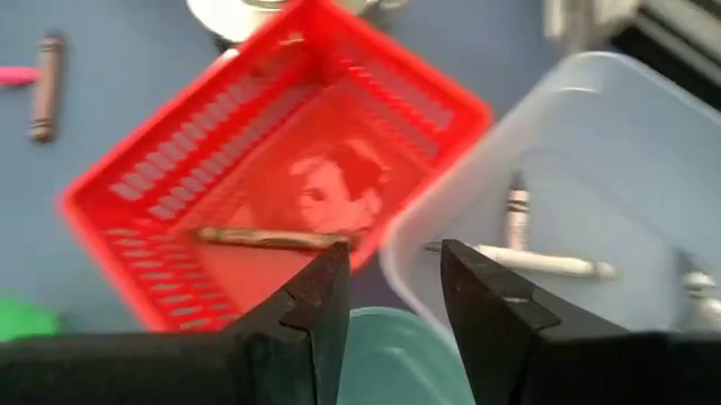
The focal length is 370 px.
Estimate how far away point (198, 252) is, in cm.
19.4
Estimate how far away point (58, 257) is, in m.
0.20
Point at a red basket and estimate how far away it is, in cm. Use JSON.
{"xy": [319, 125], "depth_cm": 21.4}
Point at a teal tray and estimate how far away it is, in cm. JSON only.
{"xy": [403, 370], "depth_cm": 16.7}
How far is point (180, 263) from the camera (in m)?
0.18
